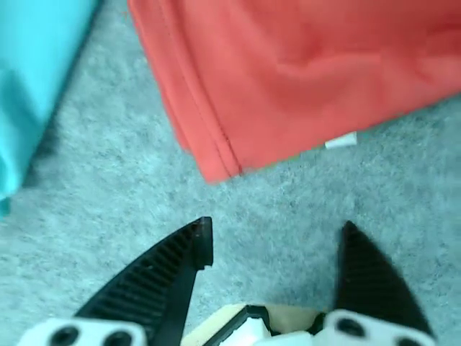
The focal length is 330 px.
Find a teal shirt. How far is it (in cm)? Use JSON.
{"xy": [37, 86], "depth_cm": 14.3}
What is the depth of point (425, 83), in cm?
14.6
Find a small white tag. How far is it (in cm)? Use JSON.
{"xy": [341, 141], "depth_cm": 16.6}
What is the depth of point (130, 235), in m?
0.191
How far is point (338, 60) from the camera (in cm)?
14.4
